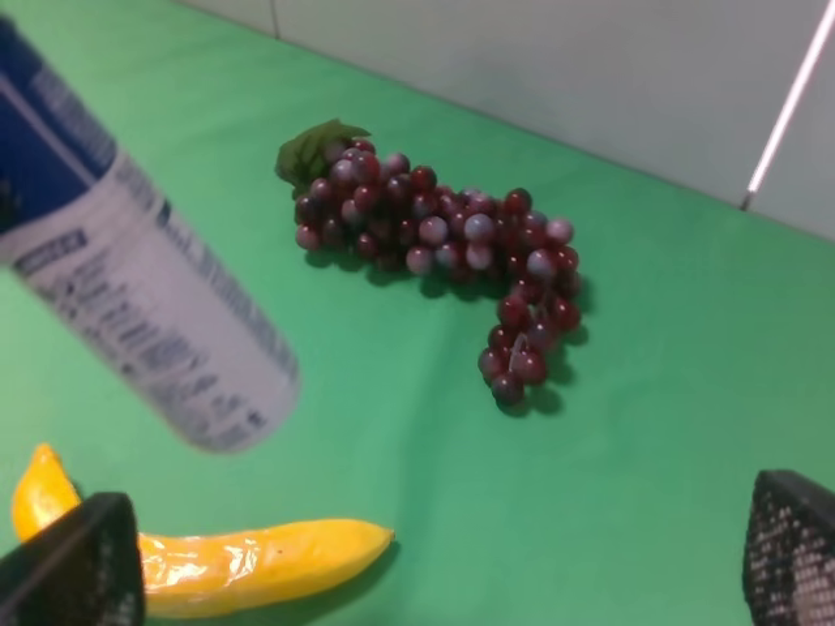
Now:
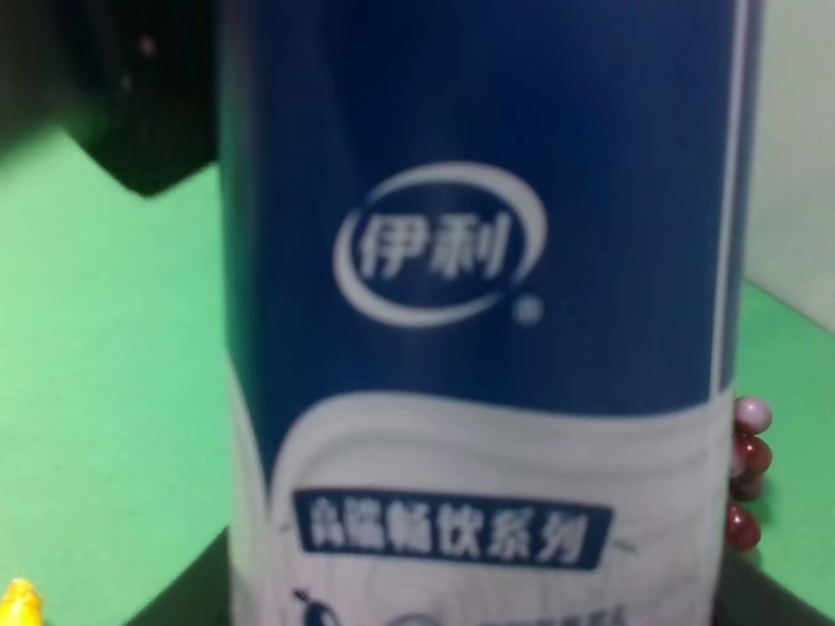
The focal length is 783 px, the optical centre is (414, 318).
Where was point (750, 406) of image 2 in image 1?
[557, 223]
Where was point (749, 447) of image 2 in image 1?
[560, 253]
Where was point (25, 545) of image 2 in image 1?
[44, 430]
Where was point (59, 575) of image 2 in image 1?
[73, 444]
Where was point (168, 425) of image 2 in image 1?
hidden
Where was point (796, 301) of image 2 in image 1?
[608, 149]
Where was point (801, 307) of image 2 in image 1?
[613, 152]
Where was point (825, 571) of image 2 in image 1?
[640, 334]
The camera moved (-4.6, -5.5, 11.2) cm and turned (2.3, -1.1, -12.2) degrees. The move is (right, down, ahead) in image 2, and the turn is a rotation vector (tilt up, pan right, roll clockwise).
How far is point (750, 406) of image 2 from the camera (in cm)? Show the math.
In image 1: (557, 223)
Lens distortion: small
Corrected for the turn = (557, 223) rotated by (-2.3, 1.1, 12.2) degrees = (586, 288)
Parallax in x = 586 - 750 = -164 px
Pixels from centre = 586 - 414 = 172 px
Depth = (focal length * move right - pixels from centre * move ahead) / parallax = (783 * (-4.6) - 172 * 11.2) / (-164) = (-3601.8 - 1926.4) / (-164) = -5528.2 / (-164) = 33.7 cm
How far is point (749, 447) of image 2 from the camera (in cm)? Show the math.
In image 1: (560, 253)
Lens distortion: small
Corrected for the turn = (560, 253) rotated by (-2.3, 1.1, 12.2) degrees = (582, 318)
Parallax in x = 582 - 749 = -167 px
Pixels from centre = 582 - 414 = 168 px
Depth = (focal length * move right - pixels from centre * move ahead) / parallax = (783 * (-4.6) - 168 * 11.2) / (-167) = (-3601.8 - 1881.6) / (-167) = -5483.4 / (-167) = 32.8 cm
